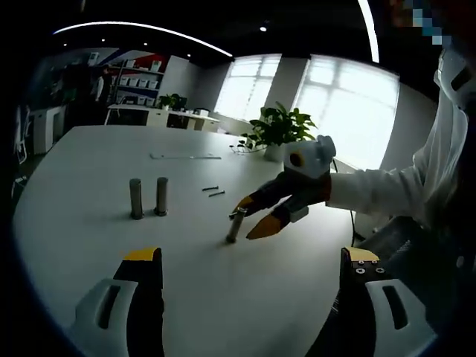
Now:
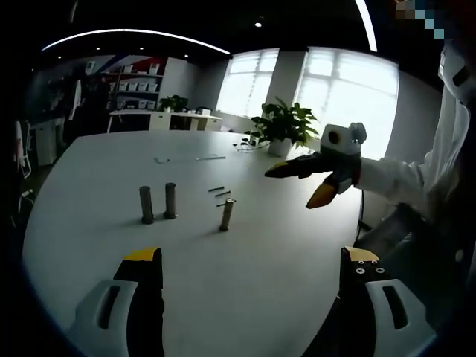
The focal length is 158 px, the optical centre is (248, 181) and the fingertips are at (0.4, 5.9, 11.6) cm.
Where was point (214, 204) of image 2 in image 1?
[208, 203]
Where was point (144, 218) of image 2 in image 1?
[133, 213]
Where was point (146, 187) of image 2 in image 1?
[136, 179]
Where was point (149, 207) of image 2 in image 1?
[139, 201]
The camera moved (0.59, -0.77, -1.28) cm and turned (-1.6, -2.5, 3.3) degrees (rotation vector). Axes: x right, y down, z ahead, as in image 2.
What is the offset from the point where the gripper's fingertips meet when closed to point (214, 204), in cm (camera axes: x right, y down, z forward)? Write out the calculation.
Same point in image 1: (208, 203)
Lens distortion: small
Without the rotation = (208, 203) rotated by (1.6, 2.5, -3.3) degrees = (217, 200)
Parallax in y = 200 - 204 = -4 px, too small to triangulate
Depth by eye: about 34.3 cm
Right of the camera = (x - centre x) * depth / focal length = (214 - 248) * 34.3 / 158 = -7.4 cm
Down from the camera = (y - centre y) * depth / focal length = (204 - 181) * 34.3 / 158 = 5.0 cm
Offset = (right, down, depth) - fingertips = (-7.4, 5.0, 34.3) - (0.4, 5.9, 11.6) = (-7.8, -0.9, 22.7) cm
Would the fingertips close on that exact spot? no
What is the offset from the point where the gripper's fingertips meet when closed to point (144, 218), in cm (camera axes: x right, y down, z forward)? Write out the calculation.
Same point in image 1: (133, 213)
Lens distortion: too large to triangulate
Depth by eye: about 22.5 cm
Right of the camera: about -17.9 cm
Down from the camera: about 6.3 cm
Offset = (right, down, depth) - fingertips = (-17.9, 6.3, 22.5) - (0.4, 5.9, 11.6) = (-18.3, 0.4, 10.9) cm
Would the fingertips close on that exact spot? no
